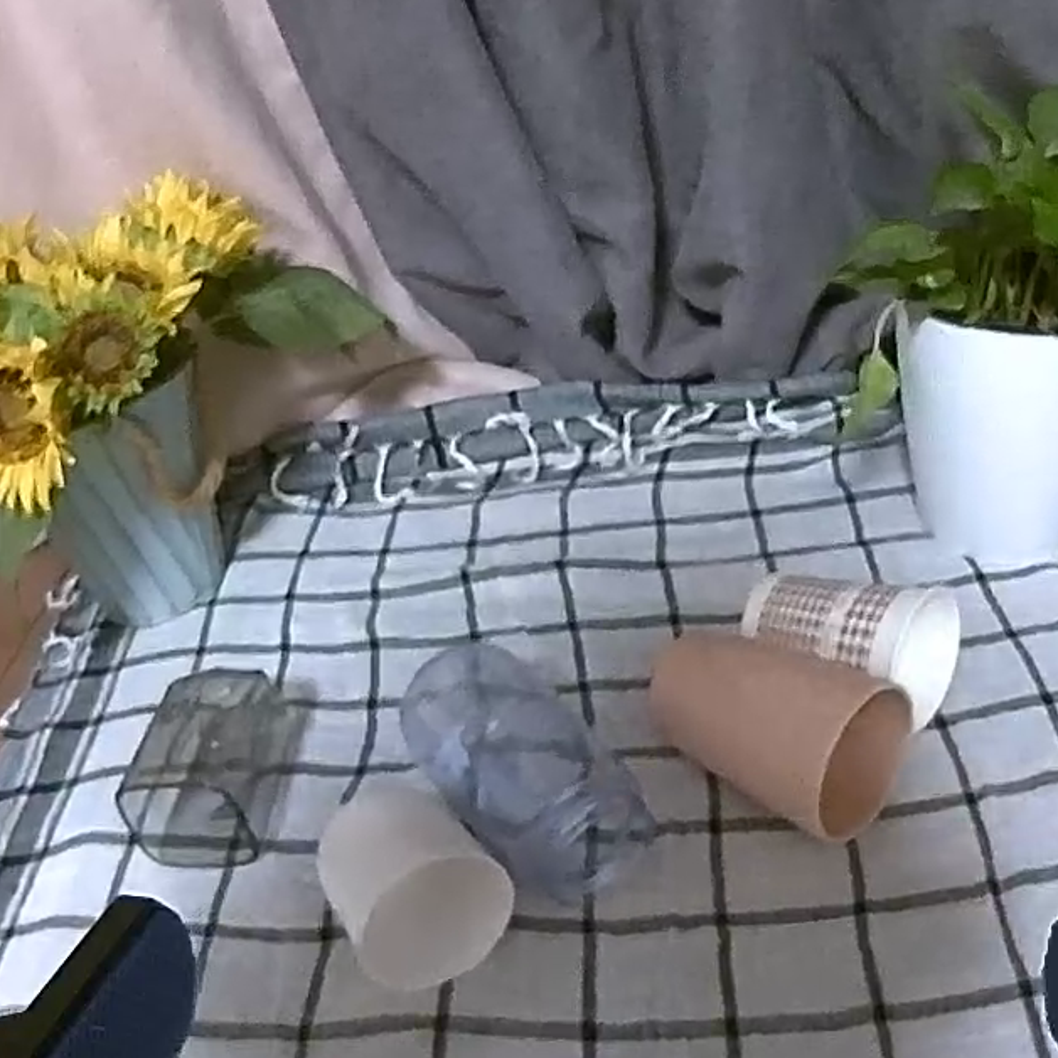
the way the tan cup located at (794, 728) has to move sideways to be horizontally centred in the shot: left.
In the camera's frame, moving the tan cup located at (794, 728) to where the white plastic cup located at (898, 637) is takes 0.054 m to the right, 0.036 m up and 0.033 m forward.
